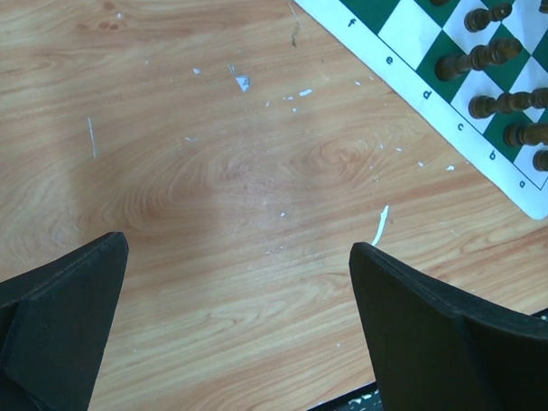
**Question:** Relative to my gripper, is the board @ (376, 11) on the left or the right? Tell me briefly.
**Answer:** I'm going with right.

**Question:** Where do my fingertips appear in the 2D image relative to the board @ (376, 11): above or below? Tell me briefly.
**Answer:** In the 2D image, the fingertips are below the board @ (376, 11).

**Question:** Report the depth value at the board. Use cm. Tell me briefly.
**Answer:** Around 25.7 cm.

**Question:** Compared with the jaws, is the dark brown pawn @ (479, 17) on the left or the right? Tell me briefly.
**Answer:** The answer is right.

